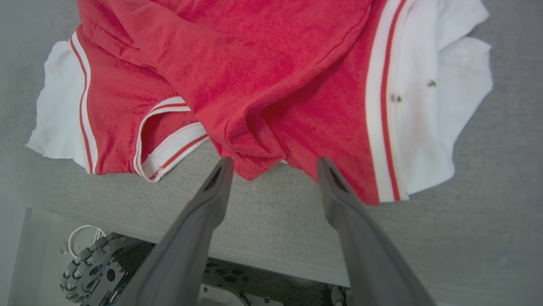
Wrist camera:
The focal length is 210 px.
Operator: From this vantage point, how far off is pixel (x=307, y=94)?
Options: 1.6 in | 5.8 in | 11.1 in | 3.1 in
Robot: 5.8 in
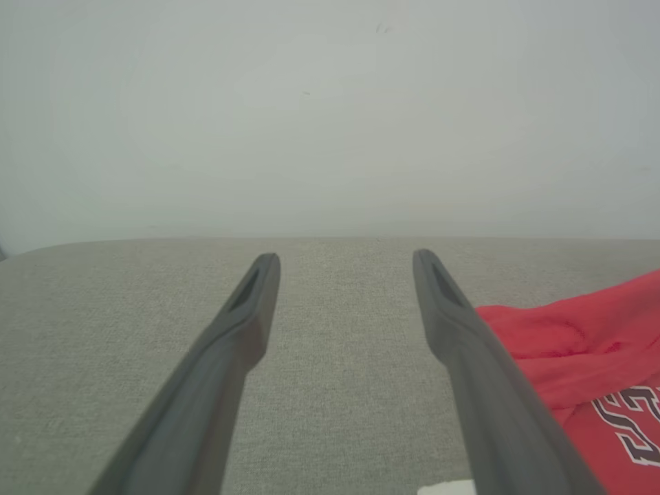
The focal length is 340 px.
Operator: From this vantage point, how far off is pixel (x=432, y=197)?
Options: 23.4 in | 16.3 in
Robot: 23.4 in
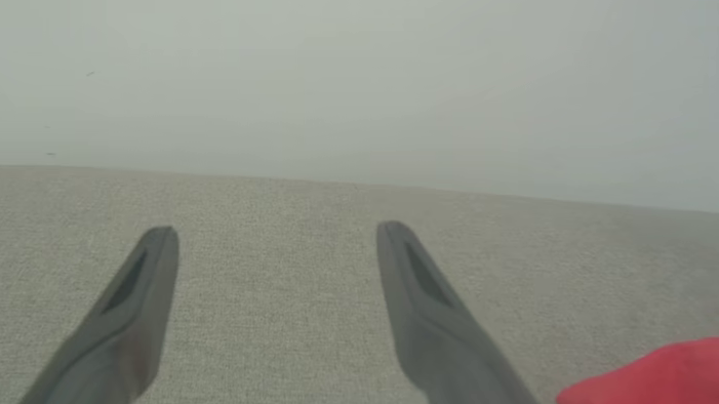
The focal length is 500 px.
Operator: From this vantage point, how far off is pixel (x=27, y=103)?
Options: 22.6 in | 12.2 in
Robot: 22.6 in
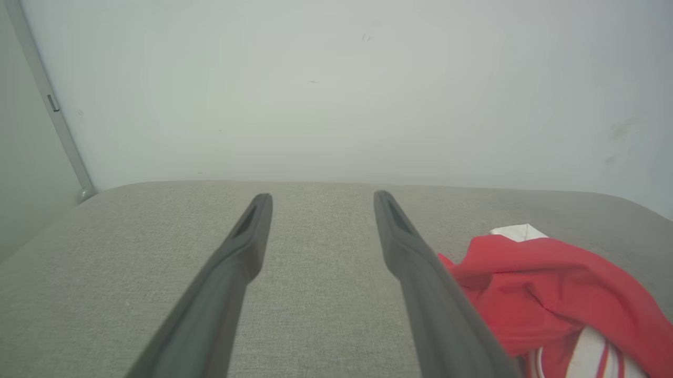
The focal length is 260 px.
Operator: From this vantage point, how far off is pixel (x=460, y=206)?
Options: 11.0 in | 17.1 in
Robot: 17.1 in
